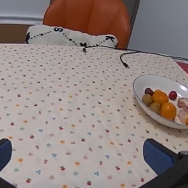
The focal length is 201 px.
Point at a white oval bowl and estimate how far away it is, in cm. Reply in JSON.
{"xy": [155, 77], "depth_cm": 53.8}
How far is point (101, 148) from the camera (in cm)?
34.3
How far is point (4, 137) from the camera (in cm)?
32.6
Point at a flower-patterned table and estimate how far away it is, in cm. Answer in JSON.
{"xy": [53, 101], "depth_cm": 43.3}
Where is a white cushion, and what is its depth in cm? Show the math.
Pixel: (69, 38)
Opposite edges: (27, 34), (117, 38)
Apparent span = √((117 - 27)² + (38 - 34)²) = 90 px
Real span ≈ 48.0 cm
Distance = focal length × real span / apparent span = 201 × 48.0 / 90 = 107.2 cm
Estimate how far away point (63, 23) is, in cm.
109.3
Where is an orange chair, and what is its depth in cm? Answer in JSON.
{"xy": [88, 17], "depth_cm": 110.3}
